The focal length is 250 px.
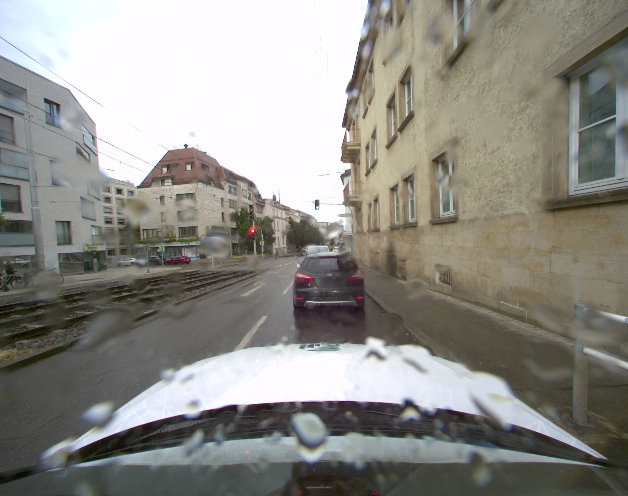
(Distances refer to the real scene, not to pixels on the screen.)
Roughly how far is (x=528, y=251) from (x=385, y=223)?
28.9ft

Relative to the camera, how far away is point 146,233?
164 feet

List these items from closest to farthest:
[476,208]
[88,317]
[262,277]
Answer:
[476,208] → [88,317] → [262,277]

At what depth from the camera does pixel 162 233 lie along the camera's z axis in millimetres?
49587

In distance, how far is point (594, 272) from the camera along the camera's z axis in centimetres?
313

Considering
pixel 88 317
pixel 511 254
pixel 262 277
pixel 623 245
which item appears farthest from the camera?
pixel 262 277

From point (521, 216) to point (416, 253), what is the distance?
465cm

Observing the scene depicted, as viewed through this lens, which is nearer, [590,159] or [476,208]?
[590,159]

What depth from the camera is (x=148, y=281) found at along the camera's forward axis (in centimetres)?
1522

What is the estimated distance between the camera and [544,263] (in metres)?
3.82

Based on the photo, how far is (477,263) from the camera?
214 inches

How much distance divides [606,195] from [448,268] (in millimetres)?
4079

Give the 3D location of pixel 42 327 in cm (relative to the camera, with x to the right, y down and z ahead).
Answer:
(-661, 190, 613)

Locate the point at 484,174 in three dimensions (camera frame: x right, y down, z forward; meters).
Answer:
(3.48, -1.48, 5.06)

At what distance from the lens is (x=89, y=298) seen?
9.89 metres

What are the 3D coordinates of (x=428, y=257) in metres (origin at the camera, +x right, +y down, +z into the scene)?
(3.63, 0.29, 7.87)

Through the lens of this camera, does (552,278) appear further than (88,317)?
No

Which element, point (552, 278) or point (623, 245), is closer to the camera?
point (623, 245)

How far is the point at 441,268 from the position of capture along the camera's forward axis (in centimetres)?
716

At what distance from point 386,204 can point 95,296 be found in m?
13.2

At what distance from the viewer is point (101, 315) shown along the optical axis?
6890 millimetres

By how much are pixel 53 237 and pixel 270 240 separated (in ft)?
143

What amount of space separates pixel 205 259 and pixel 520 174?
5026 centimetres
